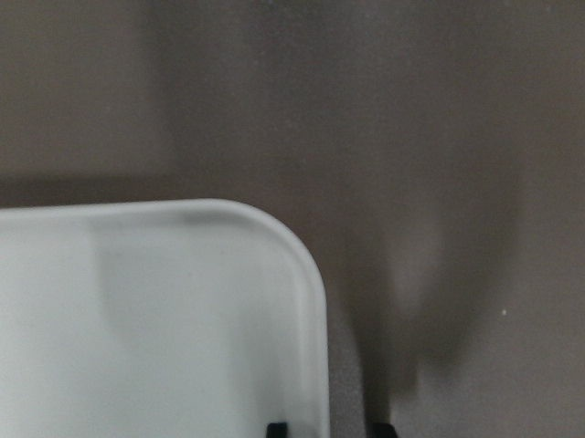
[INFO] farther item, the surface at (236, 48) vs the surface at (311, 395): the surface at (311, 395)
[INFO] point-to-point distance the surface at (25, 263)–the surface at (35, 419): 6 cm
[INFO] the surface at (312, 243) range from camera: 14 cm
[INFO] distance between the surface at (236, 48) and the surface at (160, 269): 8 cm
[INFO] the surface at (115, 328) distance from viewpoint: 15 cm
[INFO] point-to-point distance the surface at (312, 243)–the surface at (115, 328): 8 cm
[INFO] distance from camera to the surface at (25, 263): 15 cm
